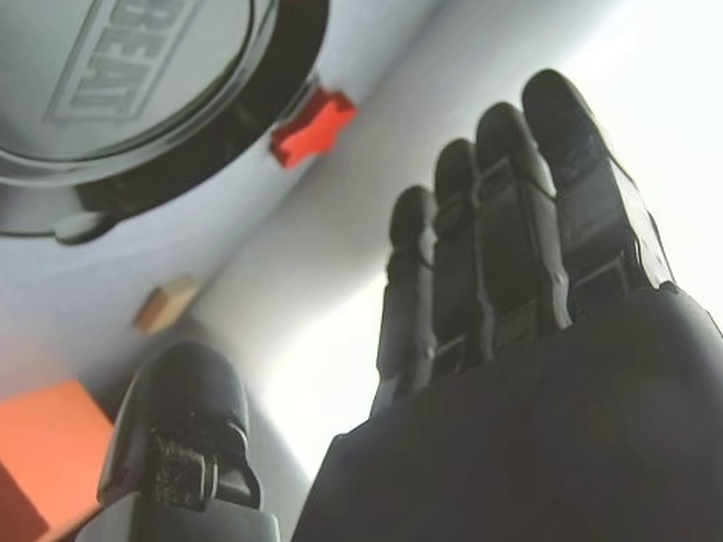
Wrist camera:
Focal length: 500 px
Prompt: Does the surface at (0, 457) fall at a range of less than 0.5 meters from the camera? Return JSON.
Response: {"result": true}

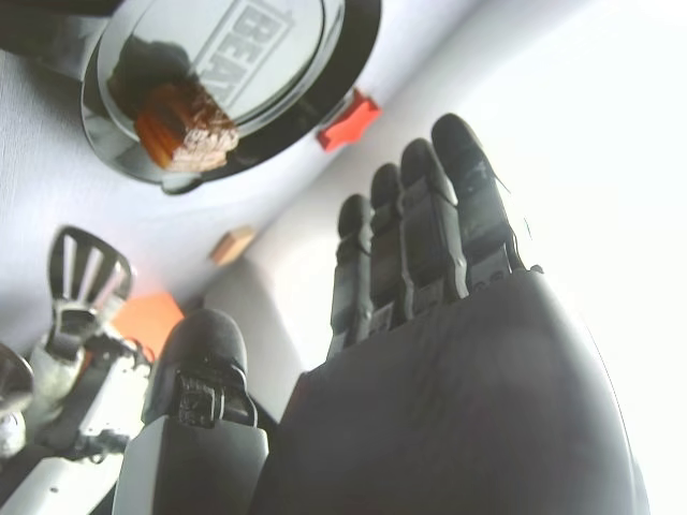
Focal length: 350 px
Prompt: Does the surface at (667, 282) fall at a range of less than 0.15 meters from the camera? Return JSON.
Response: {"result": false}

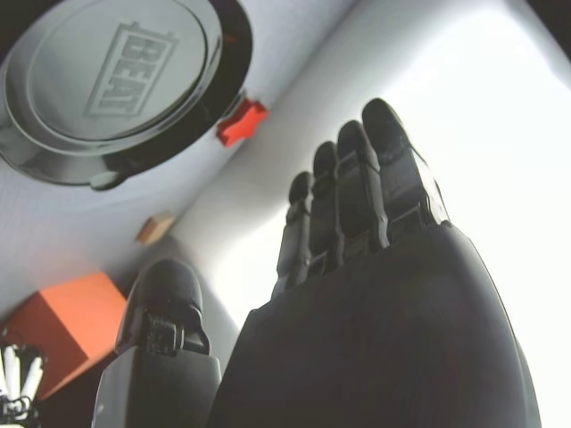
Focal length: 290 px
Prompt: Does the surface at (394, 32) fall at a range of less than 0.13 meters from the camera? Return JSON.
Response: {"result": false}

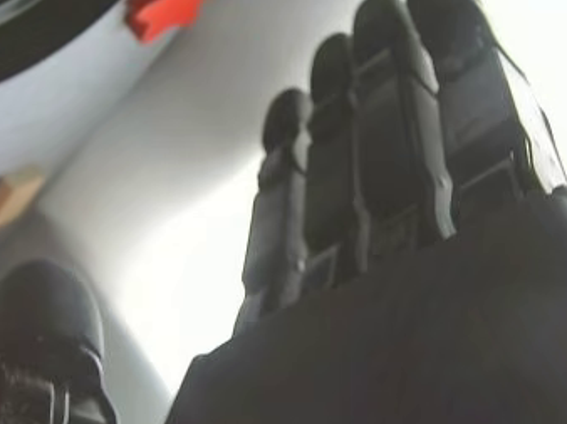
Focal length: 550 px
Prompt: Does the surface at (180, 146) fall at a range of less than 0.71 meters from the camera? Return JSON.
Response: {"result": true}

